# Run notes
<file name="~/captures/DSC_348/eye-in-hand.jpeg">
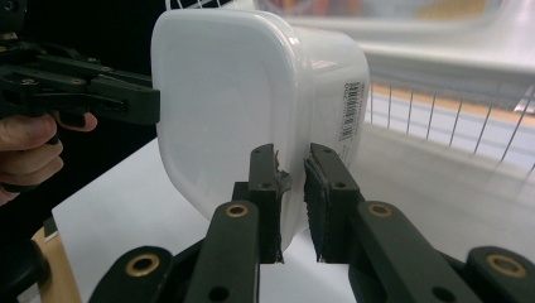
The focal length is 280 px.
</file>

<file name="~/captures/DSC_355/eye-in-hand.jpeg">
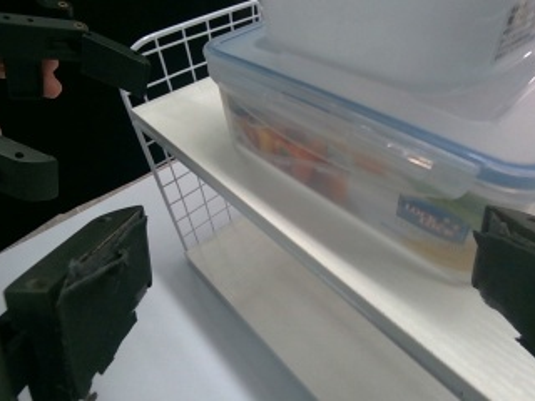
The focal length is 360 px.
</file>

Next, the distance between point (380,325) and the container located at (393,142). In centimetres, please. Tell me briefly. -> The actual distance between point (380,325) and the container located at (393,142) is close to 7.9 centimetres.
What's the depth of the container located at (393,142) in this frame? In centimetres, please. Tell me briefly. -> The container located at (393,142) sits 13.3 centimetres from the camera.
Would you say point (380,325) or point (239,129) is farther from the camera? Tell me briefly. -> From the camera's viewpoint, the farther of point (380,325) and point (239,129) is point (239,129).
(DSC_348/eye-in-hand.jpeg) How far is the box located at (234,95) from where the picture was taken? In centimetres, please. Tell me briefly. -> In camera coordinates, the box located at (234,95) has a depth of 13.5 centimetres.
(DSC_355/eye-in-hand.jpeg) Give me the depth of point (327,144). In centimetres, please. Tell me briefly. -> The depth of point (327,144) is 16.8 centimetres.
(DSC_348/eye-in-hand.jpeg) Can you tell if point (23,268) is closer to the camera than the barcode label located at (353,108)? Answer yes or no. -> No.
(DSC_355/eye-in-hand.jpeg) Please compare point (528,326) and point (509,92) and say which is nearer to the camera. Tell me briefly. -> Between point (528,326) and point (509,92), the one more in the foreground is point (528,326).
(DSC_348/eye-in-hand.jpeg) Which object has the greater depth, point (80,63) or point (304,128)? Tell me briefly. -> Looking at point (80,63) and point (304,128), the one further back is point (80,63).
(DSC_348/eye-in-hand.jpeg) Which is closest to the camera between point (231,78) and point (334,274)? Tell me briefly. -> Depth-wise, of point (231,78) and point (334,274), the nearer is point (231,78).
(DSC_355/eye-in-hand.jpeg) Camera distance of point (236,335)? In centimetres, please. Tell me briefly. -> Point (236,335) is at a depth of 36.7 centimetres.
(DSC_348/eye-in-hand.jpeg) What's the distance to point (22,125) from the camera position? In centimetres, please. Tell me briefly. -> The depth of point (22,125) is 16.5 centimetres.
